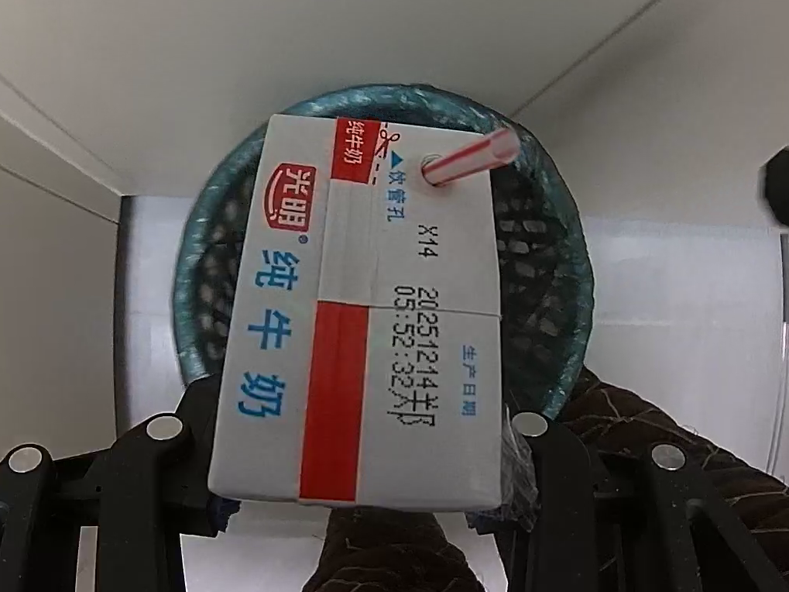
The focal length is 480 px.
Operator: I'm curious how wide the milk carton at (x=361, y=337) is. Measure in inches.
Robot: 1.5in
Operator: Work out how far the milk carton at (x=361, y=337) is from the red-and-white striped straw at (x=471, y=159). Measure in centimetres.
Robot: 3.0cm
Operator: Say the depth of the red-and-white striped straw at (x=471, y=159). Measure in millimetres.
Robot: 68mm
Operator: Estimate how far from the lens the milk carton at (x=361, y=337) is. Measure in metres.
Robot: 0.065m
